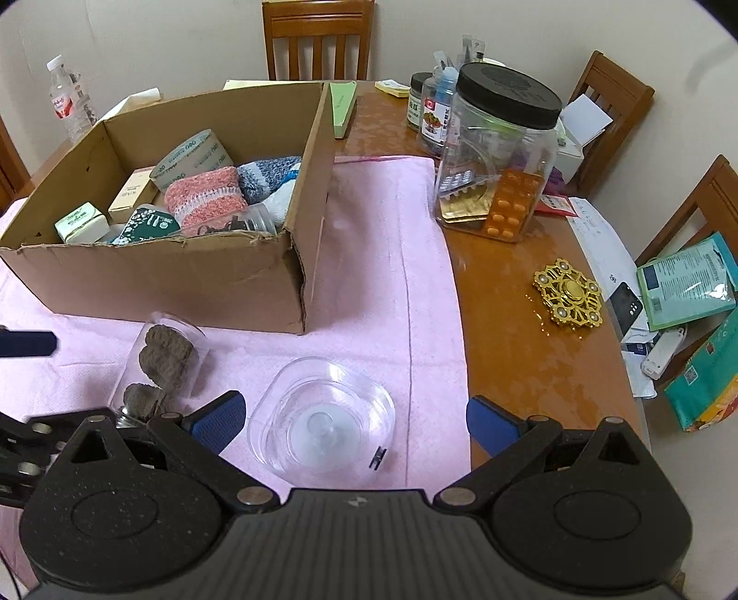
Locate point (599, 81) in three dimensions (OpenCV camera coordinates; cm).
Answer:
(85.4, -82.8, 75.8)

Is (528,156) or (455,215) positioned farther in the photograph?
(455,215)

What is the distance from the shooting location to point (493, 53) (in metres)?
0.902

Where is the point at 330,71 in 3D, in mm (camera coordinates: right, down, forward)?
(-97, -891, 1014)

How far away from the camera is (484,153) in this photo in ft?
0.798

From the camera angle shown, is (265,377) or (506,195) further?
(506,195)

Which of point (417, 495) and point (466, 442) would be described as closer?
point (417, 495)

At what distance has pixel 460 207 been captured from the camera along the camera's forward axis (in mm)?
300

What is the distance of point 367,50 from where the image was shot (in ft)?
3.046

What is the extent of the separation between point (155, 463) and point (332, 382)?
0.159 metres

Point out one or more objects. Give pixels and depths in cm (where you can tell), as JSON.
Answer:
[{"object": "jar", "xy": [162, 365], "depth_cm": 19.7}, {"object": "wooden table", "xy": [521, 342], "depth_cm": 25.0}, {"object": "water bottle", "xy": [69, 99]}, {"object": "black lid", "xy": [509, 94], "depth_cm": 19.6}, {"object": "tape roll", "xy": [192, 159], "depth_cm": 27.2}, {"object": "gold ornament", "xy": [568, 293], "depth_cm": 25.9}]

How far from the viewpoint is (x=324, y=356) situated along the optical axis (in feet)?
0.786

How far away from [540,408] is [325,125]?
278 millimetres

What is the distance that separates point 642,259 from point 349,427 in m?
0.915

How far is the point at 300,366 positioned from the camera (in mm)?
235

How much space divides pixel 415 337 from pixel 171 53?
145.7 cm

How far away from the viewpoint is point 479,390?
22.8cm

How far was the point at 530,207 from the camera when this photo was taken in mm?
275
